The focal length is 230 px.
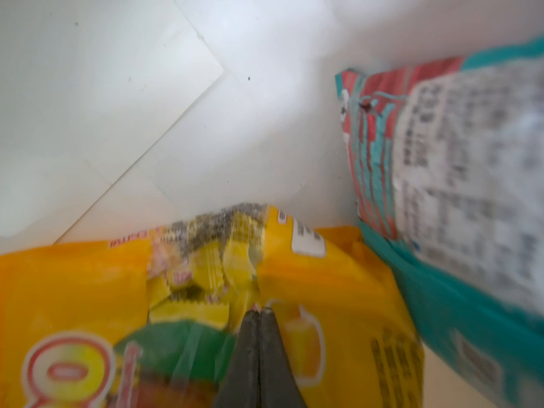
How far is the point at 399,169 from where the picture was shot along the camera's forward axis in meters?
0.075

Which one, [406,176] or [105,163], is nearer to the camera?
[406,176]

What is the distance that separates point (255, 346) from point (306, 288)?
27 millimetres

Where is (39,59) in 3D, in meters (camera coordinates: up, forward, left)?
(0.054, 0.082, 0.093)

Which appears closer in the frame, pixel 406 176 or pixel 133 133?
pixel 406 176

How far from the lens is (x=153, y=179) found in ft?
0.338

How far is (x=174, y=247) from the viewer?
0.092m

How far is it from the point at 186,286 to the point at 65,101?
8.8 cm

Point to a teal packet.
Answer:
[438,300]

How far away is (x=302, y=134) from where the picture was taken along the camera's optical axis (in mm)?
108

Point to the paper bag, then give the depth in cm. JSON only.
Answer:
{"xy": [68, 105], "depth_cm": 8.8}

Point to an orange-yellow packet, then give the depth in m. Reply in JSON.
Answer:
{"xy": [32, 300], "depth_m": 0.084}

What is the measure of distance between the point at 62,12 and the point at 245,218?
0.340ft

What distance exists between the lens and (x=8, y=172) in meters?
0.090

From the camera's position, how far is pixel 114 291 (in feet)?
0.286

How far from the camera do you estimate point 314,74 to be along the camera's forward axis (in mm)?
99

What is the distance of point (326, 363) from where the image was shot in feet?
0.280

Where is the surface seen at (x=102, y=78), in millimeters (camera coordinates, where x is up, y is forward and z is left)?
(49, 88, 71)
